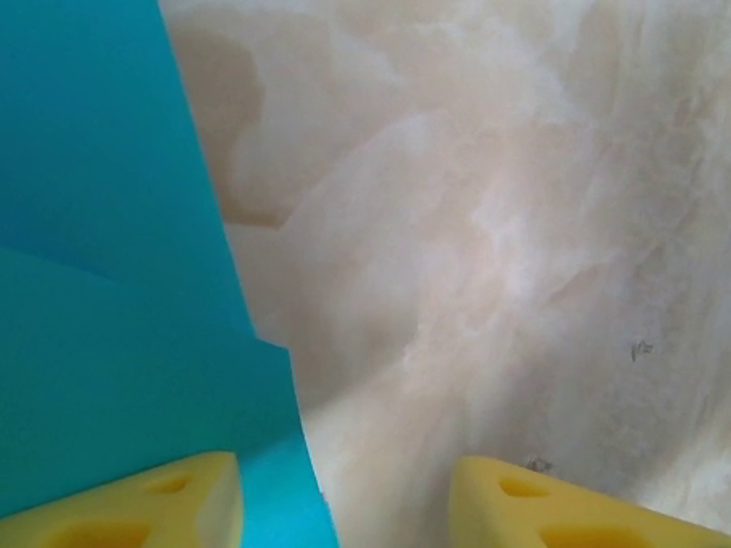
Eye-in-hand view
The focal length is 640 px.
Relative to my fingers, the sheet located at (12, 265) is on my left.
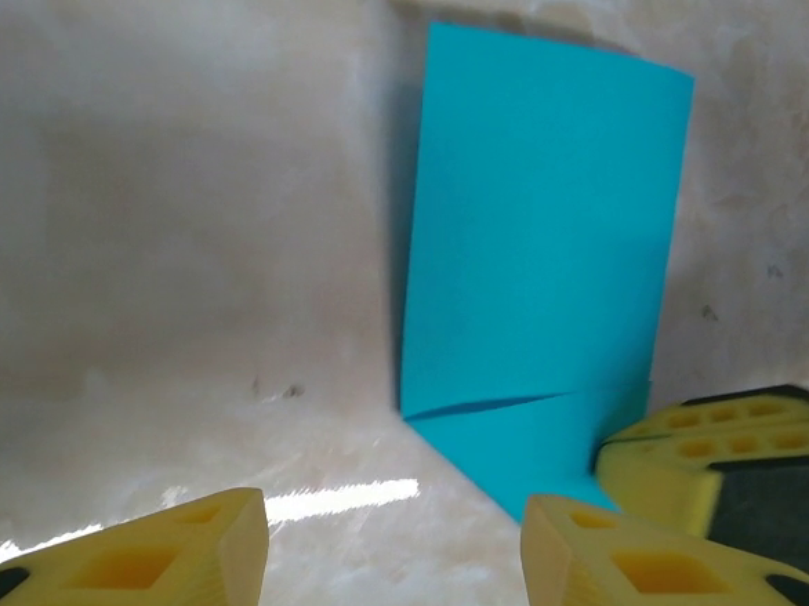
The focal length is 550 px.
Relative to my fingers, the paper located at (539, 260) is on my right.
